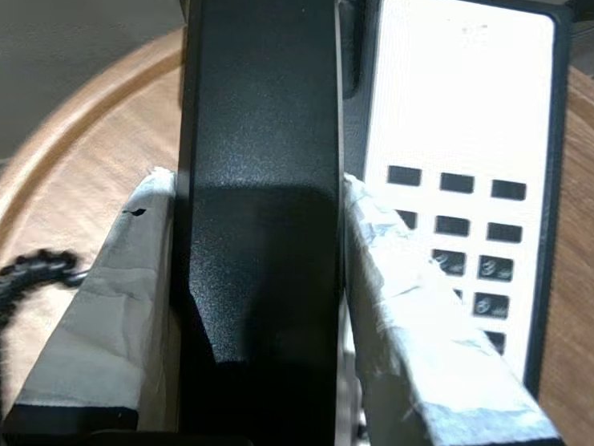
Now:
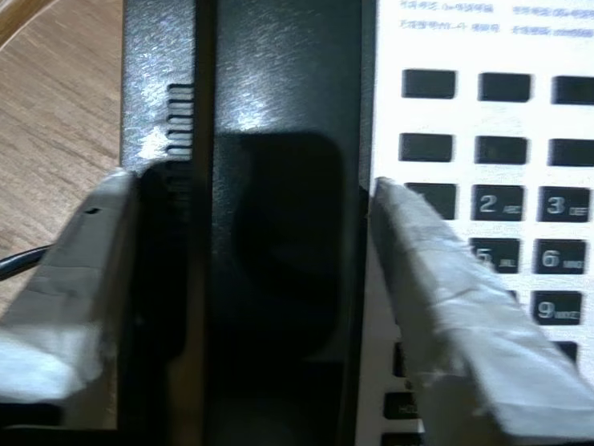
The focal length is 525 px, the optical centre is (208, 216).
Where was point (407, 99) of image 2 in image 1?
[388, 184]
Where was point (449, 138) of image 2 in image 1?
[415, 214]
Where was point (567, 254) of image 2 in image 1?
[495, 305]
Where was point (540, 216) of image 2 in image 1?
[477, 276]
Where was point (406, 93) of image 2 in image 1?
[388, 180]
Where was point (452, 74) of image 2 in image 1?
[419, 171]
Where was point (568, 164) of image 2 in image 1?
[498, 241]
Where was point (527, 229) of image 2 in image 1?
[467, 283]
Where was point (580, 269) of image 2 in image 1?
[504, 316]
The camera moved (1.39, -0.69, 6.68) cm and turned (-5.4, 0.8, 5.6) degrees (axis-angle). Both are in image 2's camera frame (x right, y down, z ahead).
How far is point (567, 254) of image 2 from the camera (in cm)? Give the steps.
Match in image 1: (495, 305)
Lens distortion: small
With the camera's turn undone = (495, 305) rotated by (5.4, -0.8, -5.6) degrees = (488, 227)
Shift in x = 488 - 567 = -79 px
Pixels from centre = 488 - 208 = 280 px
Depth = (focal length · move right - pixels from centre · move ahead) / shift = (525 · 1.39 - 280 · 6.68) / (-79) = (729.75 - 1870.4) / (-79) = -1140.65 / (-79) = 14.4 cm
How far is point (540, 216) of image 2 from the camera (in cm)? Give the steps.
Match in image 1: (477, 276)
Lens distortion: small
With the camera's turn undone = (477, 276) rotated by (5.4, -0.8, -5.6) degrees = (469, 200)
Shift in x = 469 - 540 = -71 px
Pixels from centre = 469 - 208 = 261 px
Depth = (focal length · move right - pixels from centre · move ahead) / shift = (525 · 1.39 - 261 · 6.68) / (-71) = (729.75 - 1743.48) / (-71) = -1013.73 / (-71) = 14.3 cm
